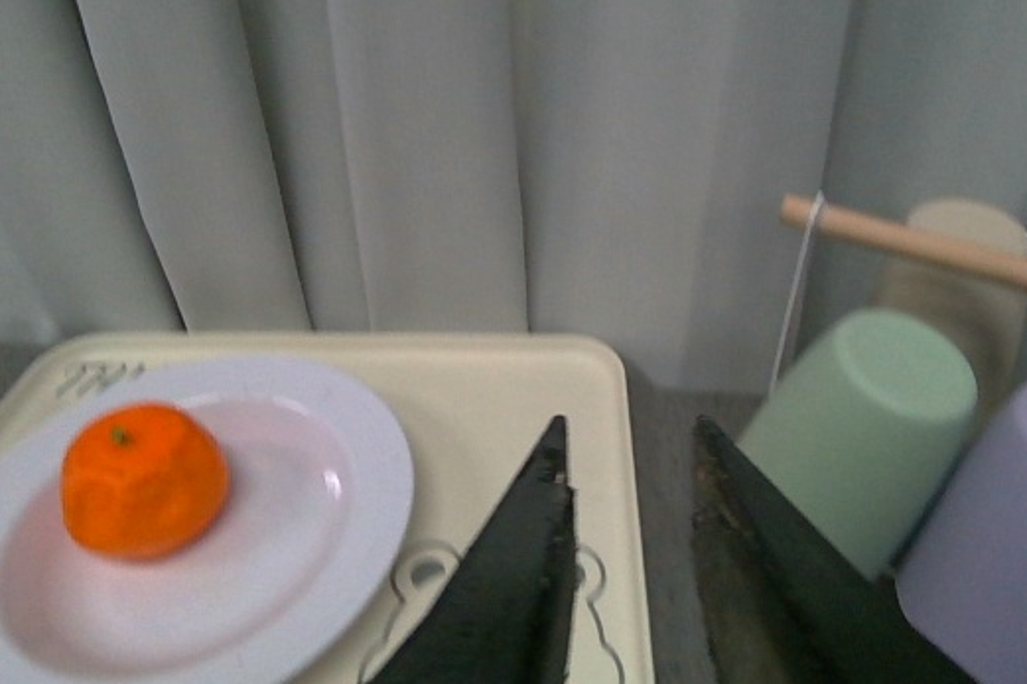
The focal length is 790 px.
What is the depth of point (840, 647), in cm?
6.4
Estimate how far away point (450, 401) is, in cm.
48.6
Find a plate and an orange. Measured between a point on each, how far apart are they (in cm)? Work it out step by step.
Plate: at (42, 629), depth ≈ 34.6 cm
Orange: at (146, 478), depth ≈ 36.0 cm
Difference across the image ≈ 7.5 cm
Depth difference = 36.0 − 34.6 = 1.4 cm
Total distance = √(difference across the image² + depth difference²) = √(7.5² + 1.4²) = 7.6 cm
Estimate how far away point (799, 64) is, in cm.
39.2
